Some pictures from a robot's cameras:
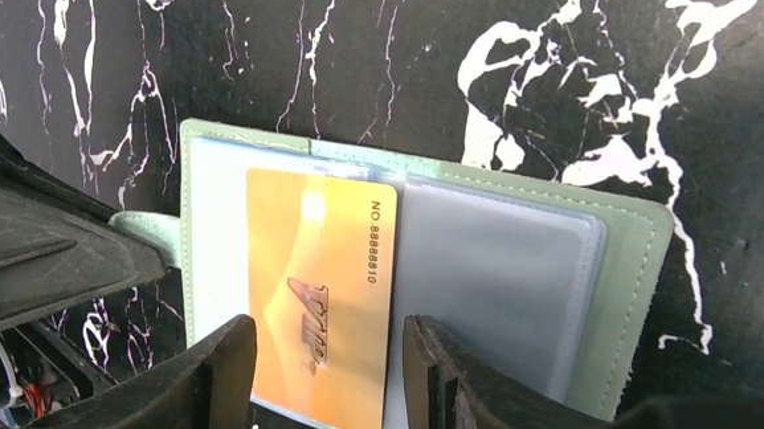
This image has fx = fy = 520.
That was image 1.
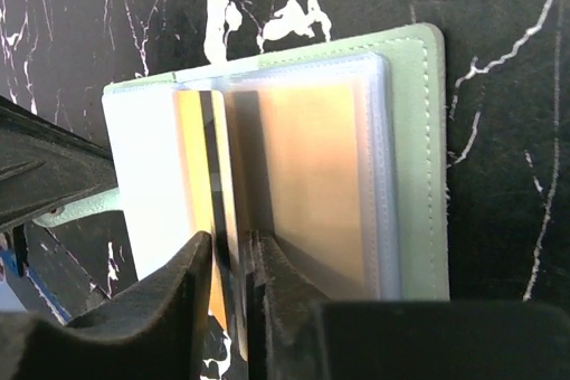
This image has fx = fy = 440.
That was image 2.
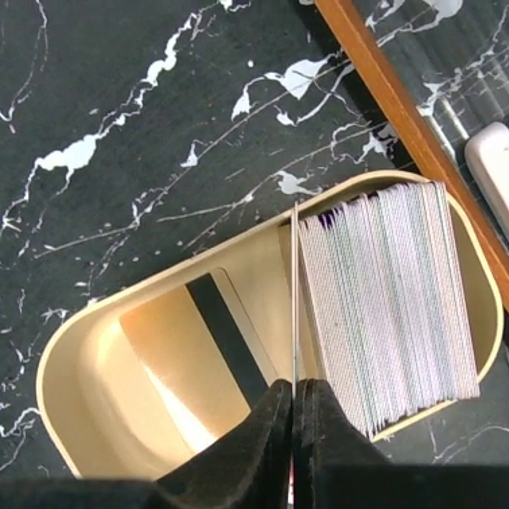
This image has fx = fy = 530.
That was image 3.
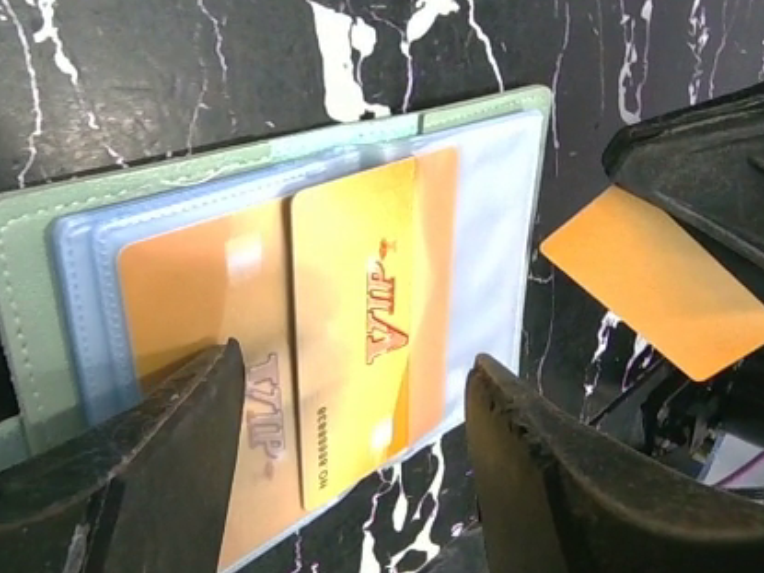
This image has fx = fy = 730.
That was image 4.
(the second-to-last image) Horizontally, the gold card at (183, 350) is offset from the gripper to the left.
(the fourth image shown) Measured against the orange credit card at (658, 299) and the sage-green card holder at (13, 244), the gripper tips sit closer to the sage-green card holder.
